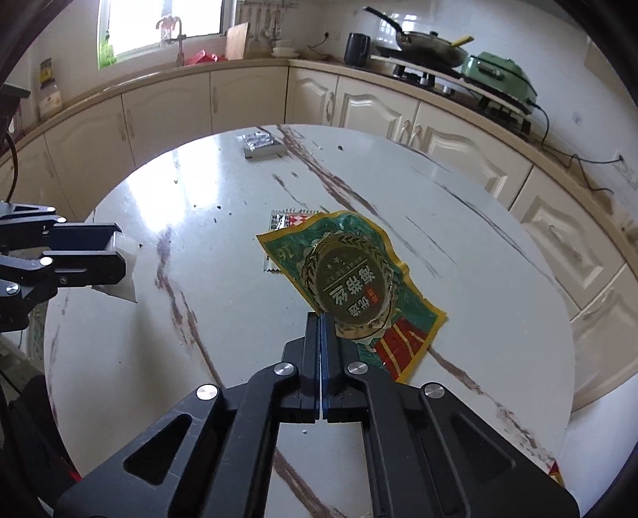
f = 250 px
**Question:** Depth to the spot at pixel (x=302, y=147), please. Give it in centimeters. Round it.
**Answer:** 33 centimetres.

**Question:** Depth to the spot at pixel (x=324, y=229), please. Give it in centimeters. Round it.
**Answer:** 14 centimetres.

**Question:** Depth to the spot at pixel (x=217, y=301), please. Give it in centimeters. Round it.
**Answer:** 15 centimetres.

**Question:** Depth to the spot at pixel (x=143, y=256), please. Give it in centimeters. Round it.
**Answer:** 17 centimetres.

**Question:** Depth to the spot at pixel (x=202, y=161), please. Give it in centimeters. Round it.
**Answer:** 28 centimetres.

